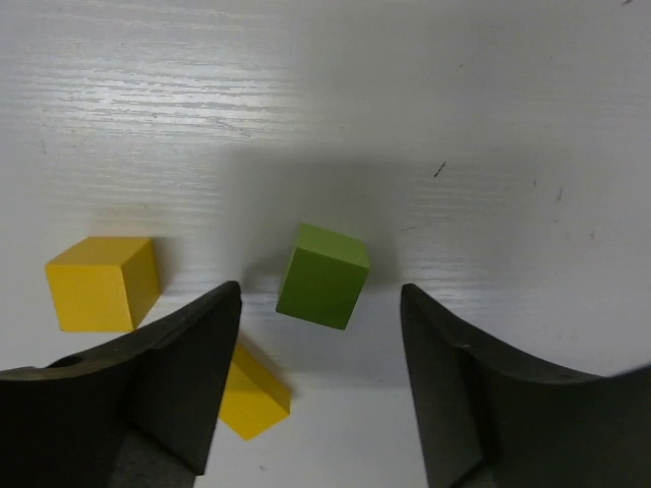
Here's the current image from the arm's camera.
Operator: If this image were projected onto a thin screen and watched from in front of the screen, would the yellow cube @ <103, 282> appear to the left or right of the green cube @ <327, 271>?
Robot: left
Operator: Which way, left or right, should you tell someone standing in front of the camera and facing it to turn so the yellow cube @ <103, 282> is straight ahead?
Robot: right
